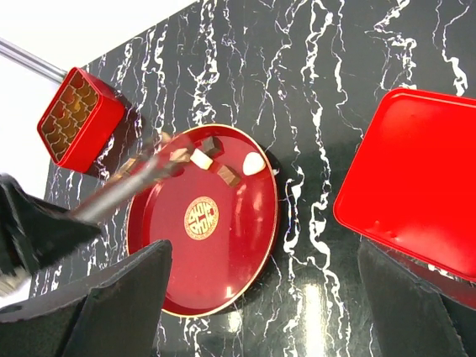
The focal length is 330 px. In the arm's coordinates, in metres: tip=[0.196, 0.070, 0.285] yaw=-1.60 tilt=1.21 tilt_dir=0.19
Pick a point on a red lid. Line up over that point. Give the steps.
Red lid: pixel (436, 188)
Spot straight below the gripper: (386, 279)
Error right in the image ≈ 0.065 m
Error up in the image ≈ 0.097 m
Image right, in the arm's axes = (cos(yaw), sin(yaw)) = (cos(-1.60), sin(-1.60)) = (-0.029, -1.000)
Image up, in the arm's axes = (-sin(yaw), cos(yaw)) = (1.000, -0.029)
Move = error right × image right + error up × image up = 0.065 × (-0.029, -1.000) + 0.097 × (1.000, -0.029) = (0.095, -0.068) m
New position = tip + move = (0.196, 0.070) + (0.095, -0.068) = (0.291, 0.002) m
Length of the move = √(0.095² + (-0.068)²) = 0.117 m
Lined up before the move (within 0.02 m)? 0.117 ≥ 0.02, so no
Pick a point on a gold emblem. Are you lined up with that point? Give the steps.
Gold emblem: pixel (201, 217)
Spot straight below the gripper: (386, 279)
Error right in the image ≈ -0.274 m
Error up in the image ≈ 0.105 m
Image right, in the arm's axes = (cos(yaw), sin(yaw)) = (cos(-1.60), sin(-1.60)) = (-0.029, -1.000)
Image up, in the arm's axes = (-sin(yaw), cos(yaw)) = (1.000, -0.029)
Move = error right × image right + error up × image up = -0.274 × (-0.029, -1.000) + 0.105 × (1.000, -0.029) = (0.113, 0.271) m
New position = tip + move = (0.196, 0.070) + (0.113, 0.271) = (0.309, 0.341) m
Length of the move = √(0.113² + 0.271²) = 0.294 m
Lined up (within 0.02 m)? 0.294 ≥ 0.02, so no
